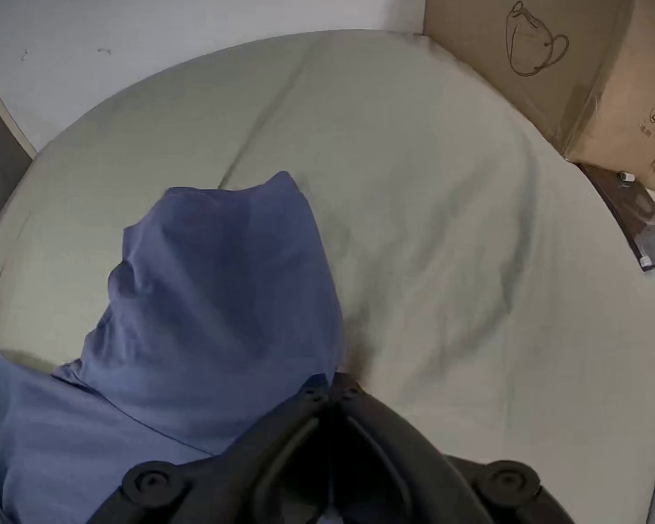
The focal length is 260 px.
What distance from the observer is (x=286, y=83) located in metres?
0.292

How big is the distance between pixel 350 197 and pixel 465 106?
0.227 m

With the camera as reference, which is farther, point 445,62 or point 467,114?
point 445,62

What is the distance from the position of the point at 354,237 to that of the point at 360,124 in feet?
0.445

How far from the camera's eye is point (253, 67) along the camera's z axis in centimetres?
35.0

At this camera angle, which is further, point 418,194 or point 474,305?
point 418,194

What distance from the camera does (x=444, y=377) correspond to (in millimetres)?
118

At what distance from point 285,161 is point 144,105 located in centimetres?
40.2

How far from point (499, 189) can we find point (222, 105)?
32.9 centimetres

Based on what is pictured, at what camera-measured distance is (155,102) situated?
340 mm

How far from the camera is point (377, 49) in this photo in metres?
0.376

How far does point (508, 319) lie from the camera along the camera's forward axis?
130 mm

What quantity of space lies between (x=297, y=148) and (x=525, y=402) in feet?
0.830

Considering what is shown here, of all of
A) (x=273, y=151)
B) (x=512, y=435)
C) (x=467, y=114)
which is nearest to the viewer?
(x=512, y=435)

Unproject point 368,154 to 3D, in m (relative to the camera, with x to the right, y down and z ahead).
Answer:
(0.035, -0.091, 0.203)

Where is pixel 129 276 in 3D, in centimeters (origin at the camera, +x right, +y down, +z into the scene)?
(-15.5, 1.0, 16.3)

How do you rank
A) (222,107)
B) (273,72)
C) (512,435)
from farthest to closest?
(273,72) → (222,107) → (512,435)

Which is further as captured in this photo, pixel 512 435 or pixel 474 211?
pixel 474 211

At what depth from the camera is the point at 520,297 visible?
136 millimetres

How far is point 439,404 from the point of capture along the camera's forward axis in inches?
4.40

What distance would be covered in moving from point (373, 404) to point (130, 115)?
0.564m

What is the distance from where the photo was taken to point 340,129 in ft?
0.733

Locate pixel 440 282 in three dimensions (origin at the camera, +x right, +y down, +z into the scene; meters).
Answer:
(0.068, 0.012, 0.145)
